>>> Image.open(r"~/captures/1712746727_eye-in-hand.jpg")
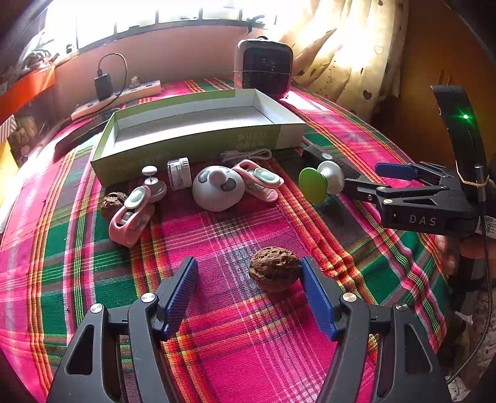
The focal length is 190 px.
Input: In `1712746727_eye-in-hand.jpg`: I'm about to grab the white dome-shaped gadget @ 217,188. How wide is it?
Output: Looks like 43 millimeters.
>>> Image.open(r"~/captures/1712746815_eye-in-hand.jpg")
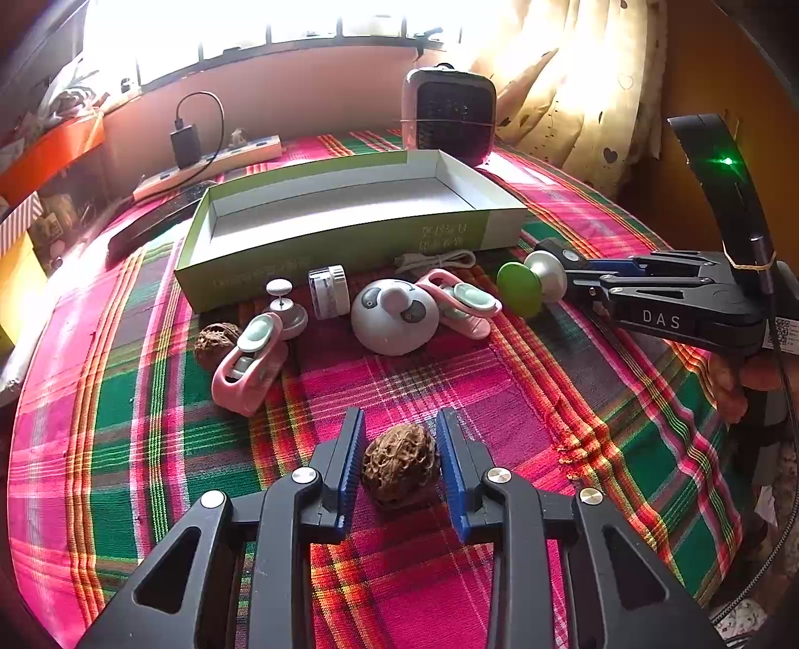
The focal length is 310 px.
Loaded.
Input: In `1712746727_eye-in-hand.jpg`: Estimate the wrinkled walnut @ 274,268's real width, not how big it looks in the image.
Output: Maybe 28 millimeters.
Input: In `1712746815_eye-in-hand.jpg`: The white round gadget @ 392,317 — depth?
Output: Depth: 146 millimeters.
